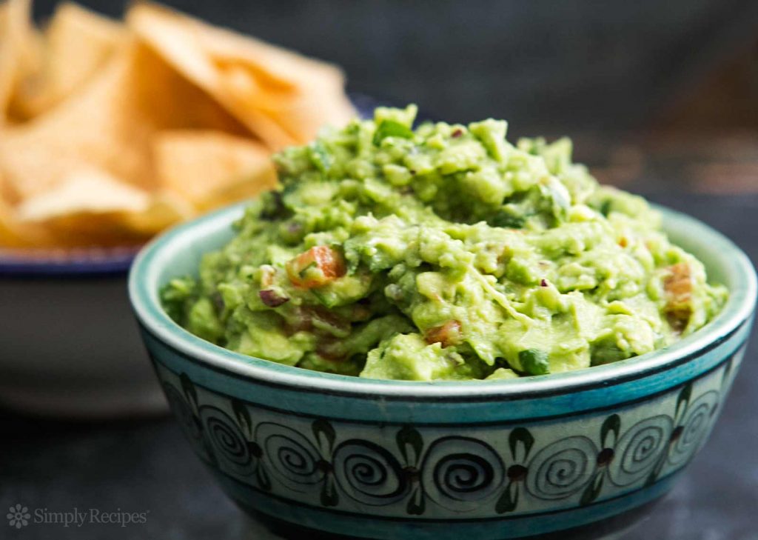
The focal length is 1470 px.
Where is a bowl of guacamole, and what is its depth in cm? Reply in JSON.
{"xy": [442, 261], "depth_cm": 32.1}
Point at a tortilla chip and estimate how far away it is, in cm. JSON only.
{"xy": [102, 210], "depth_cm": 46.1}
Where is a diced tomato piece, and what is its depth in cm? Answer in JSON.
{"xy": [678, 295], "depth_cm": 33.9}
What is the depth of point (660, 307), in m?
0.338
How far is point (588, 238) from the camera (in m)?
0.334
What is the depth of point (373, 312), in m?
0.332
